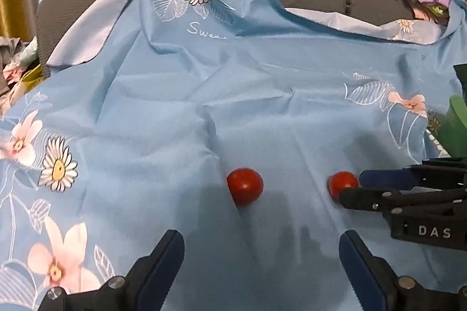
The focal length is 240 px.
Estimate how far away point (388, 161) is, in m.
0.265
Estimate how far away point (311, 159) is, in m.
0.248
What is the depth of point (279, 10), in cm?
43.3
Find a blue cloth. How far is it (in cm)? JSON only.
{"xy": [208, 81], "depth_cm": 27.7}
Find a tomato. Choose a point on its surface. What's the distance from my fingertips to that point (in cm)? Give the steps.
Where the fingertips would meet: pixel (264, 233), depth ~ 13.1 cm
Tomato: pixel (245, 182), depth ~ 19.1 cm
Forward = object depth - fingertip depth = 19.1 - 13.1 = 6.0 cm
Right of the fingertips ~ -1.5 cm
Down from the fingertips ~ -2.6 cm
Straight-line distance = sqrt(forward**2 + right**2 + down**2) = sqrt(6.0**2 + (-1.5)**2 + (-2.6)**2) = 6.7 cm
